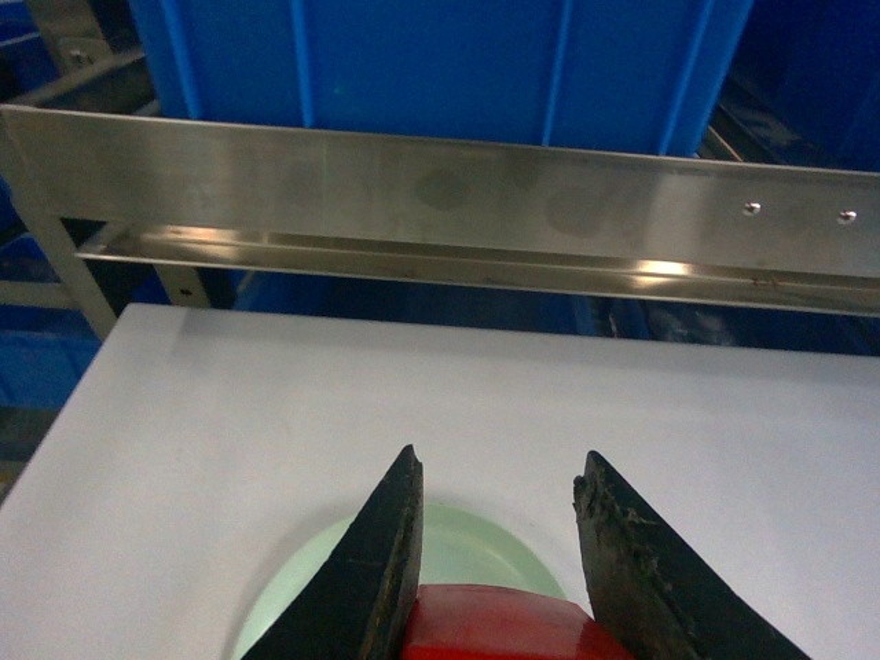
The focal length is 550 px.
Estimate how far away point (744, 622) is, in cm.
6.2
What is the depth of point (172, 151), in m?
0.315
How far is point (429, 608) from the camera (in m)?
0.084
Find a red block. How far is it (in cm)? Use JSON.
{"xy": [501, 627], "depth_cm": 7.6}
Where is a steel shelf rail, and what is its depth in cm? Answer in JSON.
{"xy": [440, 206], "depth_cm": 33.0}
